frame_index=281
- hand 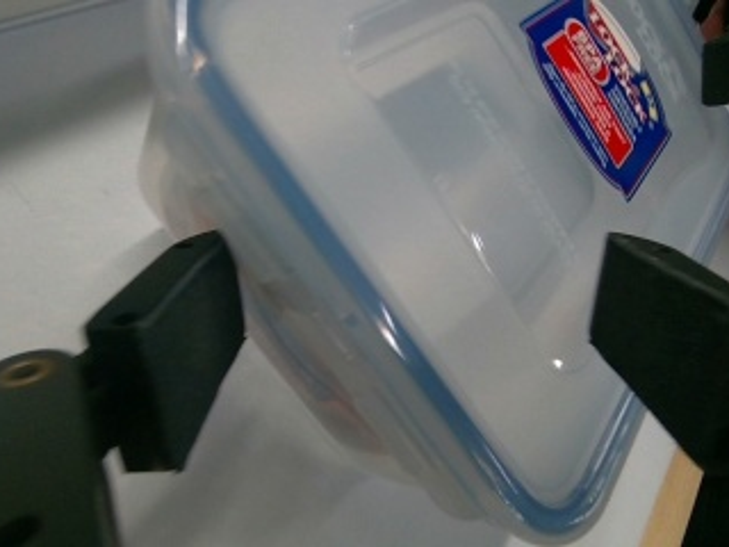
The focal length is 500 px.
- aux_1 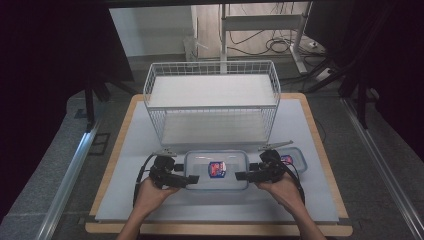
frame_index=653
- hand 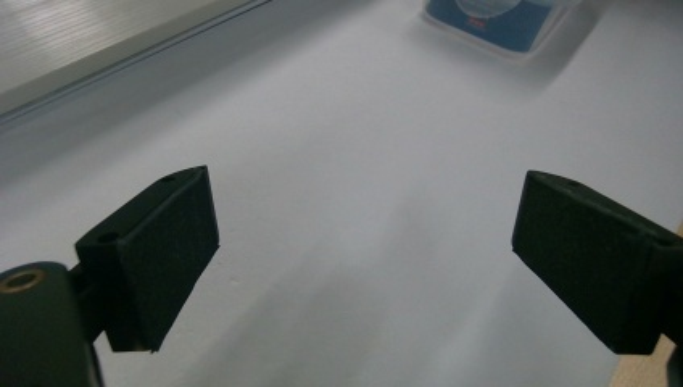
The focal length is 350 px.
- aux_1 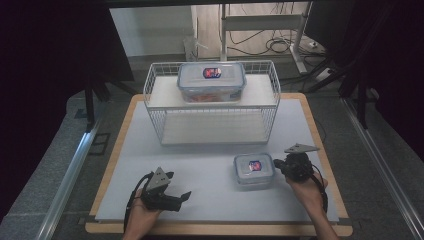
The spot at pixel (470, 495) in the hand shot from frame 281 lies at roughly 9.8 centimeters from the camera.
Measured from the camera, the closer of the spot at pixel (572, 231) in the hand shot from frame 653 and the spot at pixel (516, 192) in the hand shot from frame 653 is the spot at pixel (572, 231) in the hand shot from frame 653.
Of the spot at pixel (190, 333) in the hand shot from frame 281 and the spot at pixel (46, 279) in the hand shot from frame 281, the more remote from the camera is the spot at pixel (46, 279) in the hand shot from frame 281.
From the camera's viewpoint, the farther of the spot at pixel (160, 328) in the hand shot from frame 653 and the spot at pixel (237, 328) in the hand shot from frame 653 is the spot at pixel (237, 328) in the hand shot from frame 653.
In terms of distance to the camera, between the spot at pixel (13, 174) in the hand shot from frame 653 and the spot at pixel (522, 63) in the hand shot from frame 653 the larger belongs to the spot at pixel (522, 63) in the hand shot from frame 653.
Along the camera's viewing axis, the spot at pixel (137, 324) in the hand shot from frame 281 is 6.9 centimeters out.
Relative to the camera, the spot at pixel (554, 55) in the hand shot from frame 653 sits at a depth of 23.5 centimeters.
